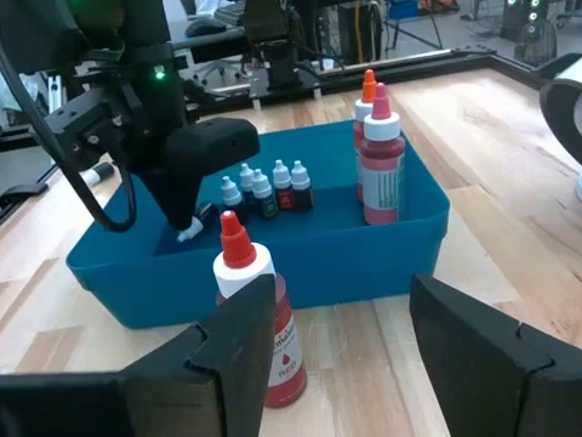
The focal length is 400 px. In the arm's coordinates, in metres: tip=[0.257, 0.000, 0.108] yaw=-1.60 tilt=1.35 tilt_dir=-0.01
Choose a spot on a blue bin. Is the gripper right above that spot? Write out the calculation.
Blue bin: pixel (346, 261)
Spot straight below the gripper: below the image
Offset right in the image: about 0.006 m
Offset up in the image: about 0.115 m
Image right, in the arm's axes = (cos(yaw), sin(yaw)) = (cos(-1.60), sin(-1.60)) = (-0.029, -1.000)
Image up, in the arm's axes = (-sin(yaw), cos(yaw)) = (1.000, -0.029)
Move = offset right * image right + offset up * image up = 0.006 * (-0.029, -1.000) + 0.115 * (1.000, -0.029) = (0.115, -0.009) m
Goal = tip + move = (0.257, 0.000) + (0.115, -0.009) = (0.372, -0.009) m
Distance to move = sqrt(0.115^2 + (-0.009)^2) = 0.115 m
Lined up (within 0.02 m)? 0.115 >= 0.02, so no
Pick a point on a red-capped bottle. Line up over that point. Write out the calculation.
Red-capped bottle: pixel (244, 261)
Spot straight below the gripper: below the image
Offset right in the image: about -0.042 m
Offset up in the image: about 0.056 m
Image right, in the arm's axes = (cos(yaw), sin(yaw)) = (cos(-1.60), sin(-1.60)) = (-0.029, -1.000)
Image up, in the arm's axes = (-sin(yaw), cos(yaw)) = (1.000, -0.029)
Move = offset right * image right + offset up * image up = -0.042 * (-0.029, -1.000) + 0.056 * (1.000, -0.029) = (0.057, 0.040) m
Goal = tip + move = (0.257, 0.000) + (0.057, 0.040) = (0.314, 0.040) m
Distance to move = sqrt(0.057^2 + 0.040^2) = 0.070 m
Already lined up (within 0.02 m)? 0.070 >= 0.02, so no
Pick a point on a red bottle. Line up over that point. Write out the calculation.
Red bottle: pixel (383, 143)
Spot straight below the gripper: below the image
Offset right in the image: about 0.043 m
Offset up in the image: about 0.202 m
Image right, in the arm's axes = (cos(yaw), sin(yaw)) = (cos(-1.60), sin(-1.60)) = (-0.029, -1.000)
Image up, in the arm's axes = (-sin(yaw), cos(yaw)) = (1.000, -0.029)
Move = offset right * image right + offset up * image up = 0.043 * (-0.029, -1.000) + 0.202 * (1.000, -0.029) = (0.201, -0.049) m
Goal = tip + move = (0.257, 0.000) + (0.201, -0.049) = (0.458, -0.049) m
Distance to move = sqrt(0.201^2 + (-0.049)^2) = 0.207 m
Already lined up (within 0.02 m)? 0.207 >= 0.02, so no
